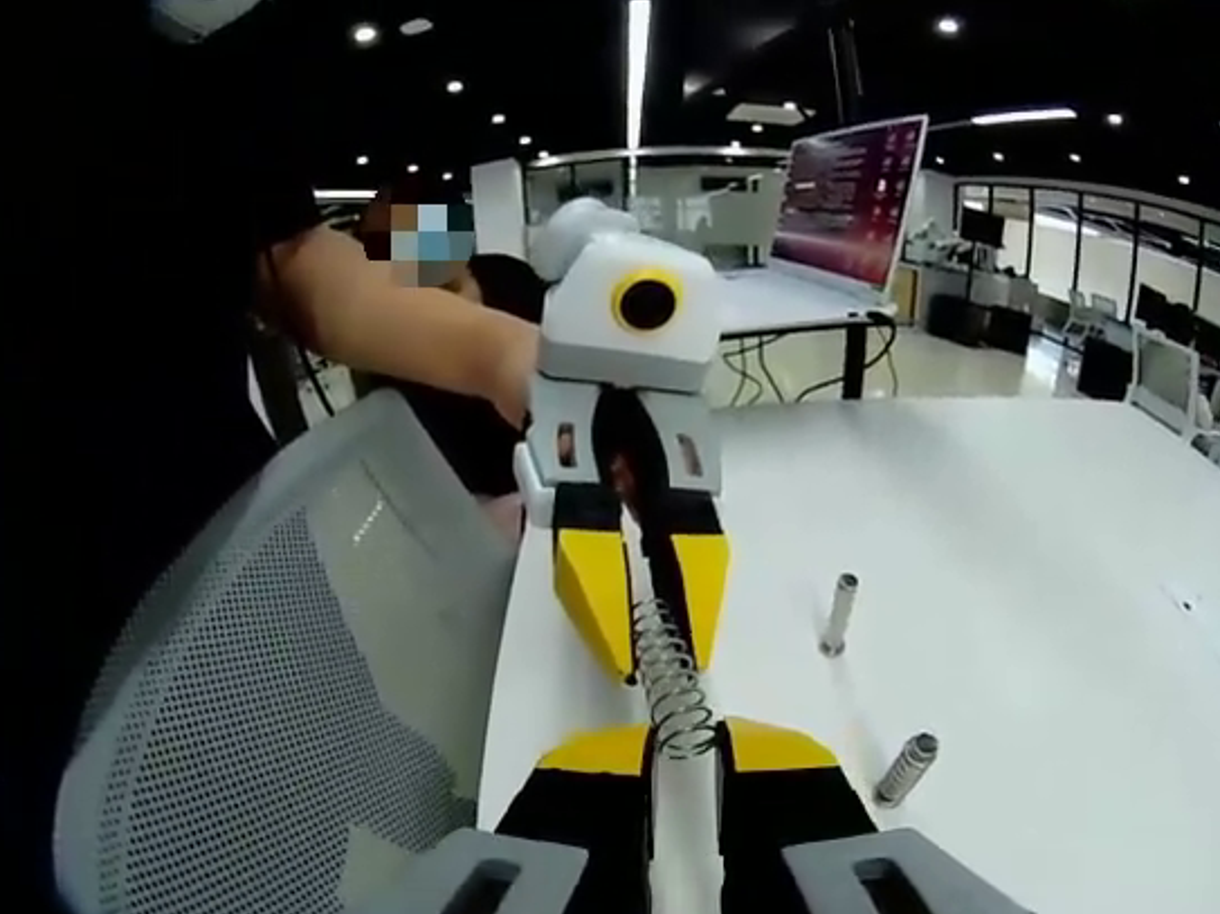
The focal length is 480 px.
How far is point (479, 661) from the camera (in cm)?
29.5
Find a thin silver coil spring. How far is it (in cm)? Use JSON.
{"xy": [684, 721], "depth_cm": 12.4}
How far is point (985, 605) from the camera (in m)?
0.295
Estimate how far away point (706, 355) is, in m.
0.191
